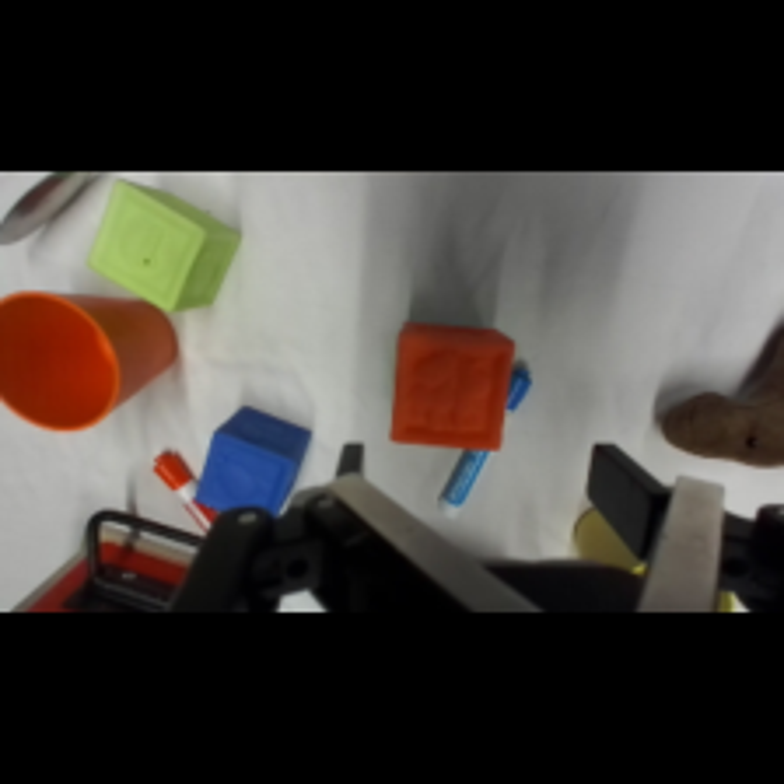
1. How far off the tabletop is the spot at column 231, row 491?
4.6 centimetres
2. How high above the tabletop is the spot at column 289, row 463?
4.7 centimetres
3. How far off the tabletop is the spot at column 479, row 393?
7.8 centimetres
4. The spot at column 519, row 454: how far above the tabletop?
0.0 centimetres
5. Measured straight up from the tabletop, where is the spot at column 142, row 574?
2.0 centimetres
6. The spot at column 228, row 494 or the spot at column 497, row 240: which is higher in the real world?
The spot at column 228, row 494
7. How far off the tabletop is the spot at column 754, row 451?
6.4 centimetres
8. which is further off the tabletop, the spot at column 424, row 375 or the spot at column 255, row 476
The spot at column 424, row 375
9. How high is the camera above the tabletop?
29.5 centimetres
